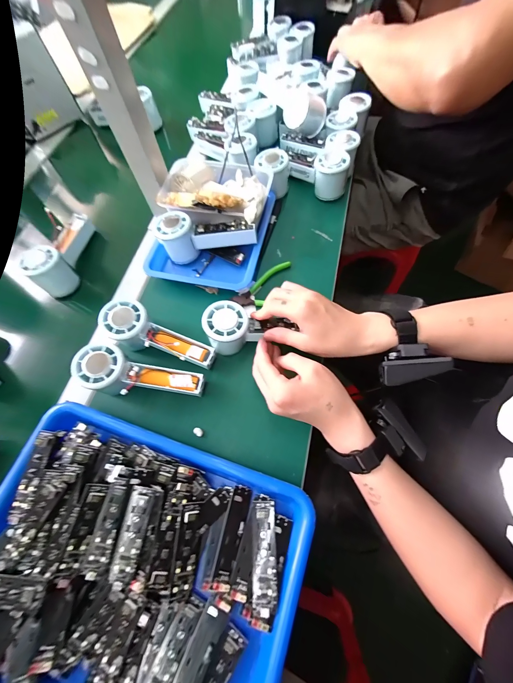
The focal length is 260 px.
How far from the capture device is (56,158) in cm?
61.6

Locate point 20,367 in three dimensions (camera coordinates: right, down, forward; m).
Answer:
(-0.862, 0.095, 0.953)

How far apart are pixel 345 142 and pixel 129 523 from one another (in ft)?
2.073

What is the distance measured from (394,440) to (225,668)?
0.271 meters

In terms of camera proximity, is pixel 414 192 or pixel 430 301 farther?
pixel 430 301

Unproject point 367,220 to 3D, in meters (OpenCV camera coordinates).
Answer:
(0.278, -0.304, 0.654)

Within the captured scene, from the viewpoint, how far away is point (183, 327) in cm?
39.3

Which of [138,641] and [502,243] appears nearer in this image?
[138,641]

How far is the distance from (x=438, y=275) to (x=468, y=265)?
178 millimetres

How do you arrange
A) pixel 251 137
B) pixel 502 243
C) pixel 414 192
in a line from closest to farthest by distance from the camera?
pixel 251 137 < pixel 414 192 < pixel 502 243

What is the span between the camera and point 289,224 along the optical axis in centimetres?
46.1

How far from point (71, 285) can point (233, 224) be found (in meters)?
0.284

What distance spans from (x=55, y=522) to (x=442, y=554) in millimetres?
401

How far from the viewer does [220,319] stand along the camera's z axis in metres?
0.332

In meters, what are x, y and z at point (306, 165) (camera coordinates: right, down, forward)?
(0.088, -0.315, 0.464)

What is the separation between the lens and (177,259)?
1.377ft

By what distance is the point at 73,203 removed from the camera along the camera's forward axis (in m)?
0.678

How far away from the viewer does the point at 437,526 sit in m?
0.273

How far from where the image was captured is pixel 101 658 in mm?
245

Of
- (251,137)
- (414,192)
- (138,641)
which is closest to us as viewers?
(138,641)

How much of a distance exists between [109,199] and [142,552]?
33.04 inches

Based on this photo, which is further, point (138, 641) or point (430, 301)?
point (430, 301)

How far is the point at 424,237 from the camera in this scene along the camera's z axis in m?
0.694
